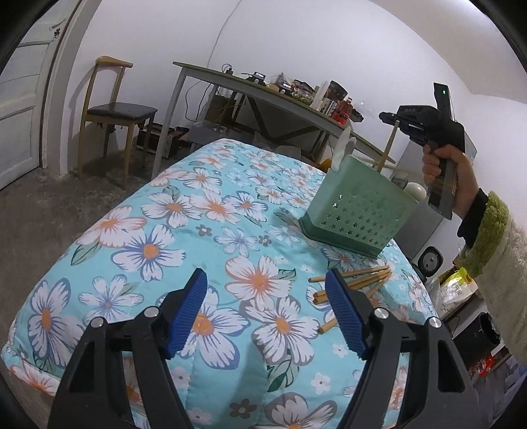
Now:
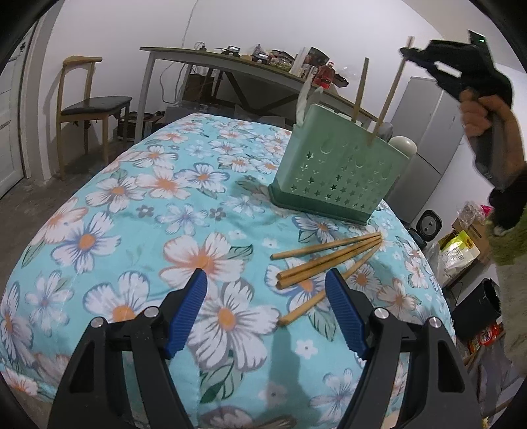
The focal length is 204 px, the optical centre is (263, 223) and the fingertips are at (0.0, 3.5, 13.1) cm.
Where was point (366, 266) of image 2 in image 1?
[378, 293]
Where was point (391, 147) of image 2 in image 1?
[406, 193]
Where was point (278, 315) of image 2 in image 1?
[318, 325]
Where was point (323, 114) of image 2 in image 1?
[356, 164]
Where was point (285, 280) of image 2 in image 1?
[320, 298]
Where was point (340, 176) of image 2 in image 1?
[362, 216]
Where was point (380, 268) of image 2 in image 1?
[389, 296]
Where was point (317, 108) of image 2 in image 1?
[352, 159]
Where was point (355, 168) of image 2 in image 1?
[374, 210]
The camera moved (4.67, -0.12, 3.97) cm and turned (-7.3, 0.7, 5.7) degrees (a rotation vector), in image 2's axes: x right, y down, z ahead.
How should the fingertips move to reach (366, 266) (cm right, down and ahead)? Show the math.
Same point in image 1: (378, 293)
Lens distortion: too large to triangulate
Depth by eye ≈ 22.6 cm
Right of the camera ≈ 12.8 cm
Down from the camera ≈ 5.4 cm
Offset = (right, down, depth) − fingertips = (12.8, 5.4, 22.6) − (0.0, 3.5, 13.1) = (12.8, 1.9, 9.5) cm
Between the fingers? no
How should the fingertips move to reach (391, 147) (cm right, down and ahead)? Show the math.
Same point in image 1: (406, 193)
Lens distortion: too large to triangulate
Depth by eye ≈ 23.1 cm
Right of the camera ≈ 18.1 cm
Down from the camera ≈ -10.7 cm
Offset = (right, down, depth) − fingertips = (18.1, -10.7, 23.1) − (0.0, 3.5, 13.1) = (18.1, -14.2, 10.0) cm
Between the fingers? no
